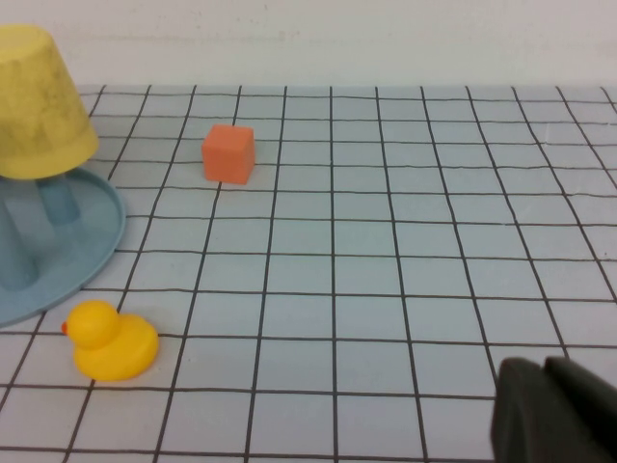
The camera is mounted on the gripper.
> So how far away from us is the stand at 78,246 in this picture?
Approx. 46.8 cm
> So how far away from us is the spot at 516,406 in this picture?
Approx. 9.8 cm
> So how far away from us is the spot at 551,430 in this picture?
Approx. 8.7 cm
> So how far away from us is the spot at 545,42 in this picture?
Approx. 65.1 cm
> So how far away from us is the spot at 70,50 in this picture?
Approx. 64.6 cm
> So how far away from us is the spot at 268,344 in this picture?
Approx. 40.0 cm
